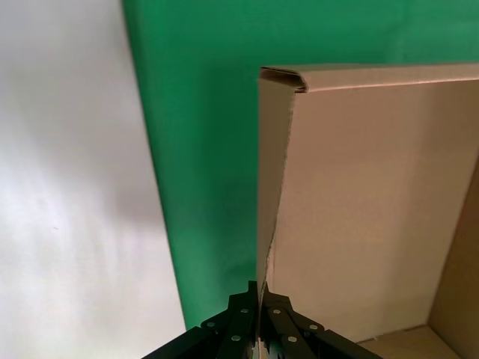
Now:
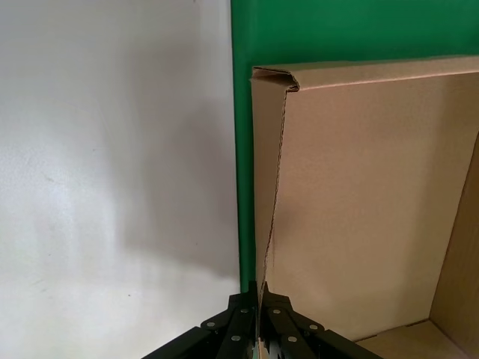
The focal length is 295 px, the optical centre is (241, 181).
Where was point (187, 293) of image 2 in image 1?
[114, 223]
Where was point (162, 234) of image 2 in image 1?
[82, 166]
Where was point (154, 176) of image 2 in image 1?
[67, 113]
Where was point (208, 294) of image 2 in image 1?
[134, 224]
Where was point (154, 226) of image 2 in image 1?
[73, 158]
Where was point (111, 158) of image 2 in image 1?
[23, 96]
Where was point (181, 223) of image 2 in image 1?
[98, 156]
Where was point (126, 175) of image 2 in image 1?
[40, 111]
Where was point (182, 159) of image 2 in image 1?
[91, 97]
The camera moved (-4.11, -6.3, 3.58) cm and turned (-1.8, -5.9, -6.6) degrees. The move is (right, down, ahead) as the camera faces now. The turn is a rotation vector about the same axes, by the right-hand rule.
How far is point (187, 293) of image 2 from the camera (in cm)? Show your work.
Match in image 1: (114, 223)
Lens distortion: small
With the camera's turn undone = (114, 223) rotated by (1.8, 5.9, 6.6) degrees = (146, 200)
Disparity in y = 200 - 293 = -93 px
Pixels from centre = 200 - 181 = 19 px
Depth = (focal length * move down - pixels from centre * move ahead) / disparity = (295 * (-6.3) - 19 * 3.58) / (-93) = (-1858.5 - 68.02) / (-93) = -1926.52 / (-93) = 20.7 cm
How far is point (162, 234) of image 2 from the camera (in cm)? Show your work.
Match in image 1: (82, 166)
Lens distortion: small
With the camera's turn undone = (82, 166) rotated by (1.8, 5.9, 6.6) degrees = (122, 142)
Disparity in y = 142 - 234 = -92 px
Pixels from centre = 142 - 181 = -39 px
Depth = (focal length * move down - pixels from centre * move ahead) / disparity = (295 * (-6.3) - (-39) * 3.58) / (-92) = (-1858.5 - (-139.62)) / (-92) = -1718.88 / (-92) = 18.7 cm
